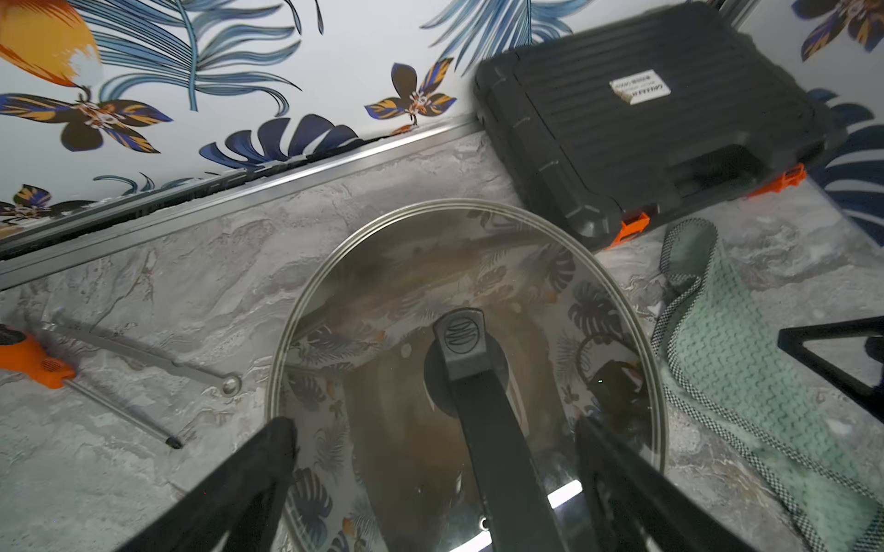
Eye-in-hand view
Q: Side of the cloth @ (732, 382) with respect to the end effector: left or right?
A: From the hand's current position, the cloth @ (732, 382) is to the right.
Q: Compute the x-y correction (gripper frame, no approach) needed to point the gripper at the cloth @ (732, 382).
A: In the tool frame, pointing the fingers straight at the cloth @ (732, 382) calls for a shift of 30.6 cm to the right and 16.0 cm down.
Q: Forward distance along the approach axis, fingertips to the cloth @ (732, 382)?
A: For the fingertips to be even with the cloth @ (732, 382), the arm must advance 16.8 cm.
